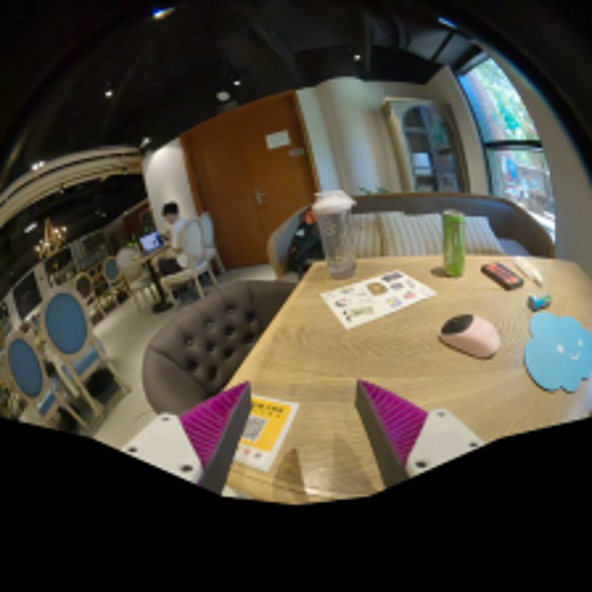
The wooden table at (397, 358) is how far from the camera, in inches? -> 11.9 in
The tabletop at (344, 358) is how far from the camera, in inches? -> 13.0 in
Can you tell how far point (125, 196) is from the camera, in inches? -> 161.1 in
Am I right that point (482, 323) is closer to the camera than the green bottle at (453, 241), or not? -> yes
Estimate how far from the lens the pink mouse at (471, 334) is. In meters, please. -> 0.254 m
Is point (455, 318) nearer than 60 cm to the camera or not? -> yes
